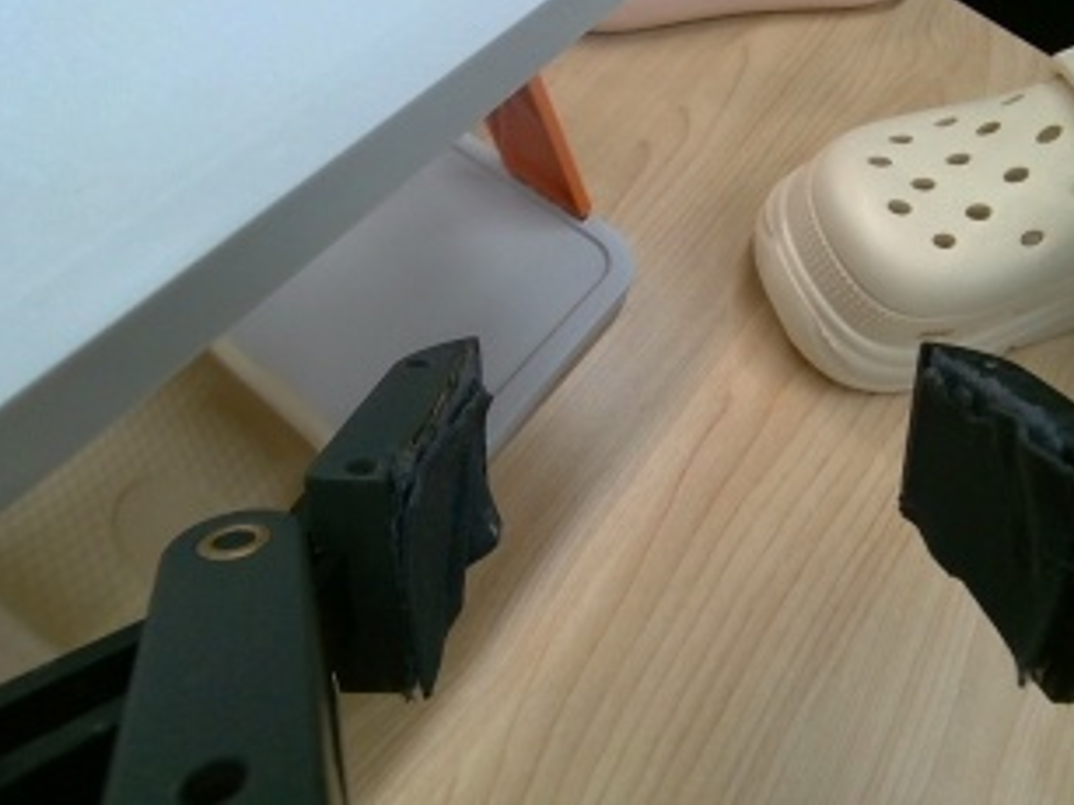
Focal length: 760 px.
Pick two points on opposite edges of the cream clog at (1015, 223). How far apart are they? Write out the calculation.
Actual size ≈ 10.6 cm
Edge pixels: (970, 103), (1058, 335)
Size in pixels = sqrt((1058 - 970)^2 + (335 - 103)^2) = 248 px
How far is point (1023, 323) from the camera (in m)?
0.30
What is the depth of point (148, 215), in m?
0.08
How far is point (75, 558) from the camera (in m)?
0.18
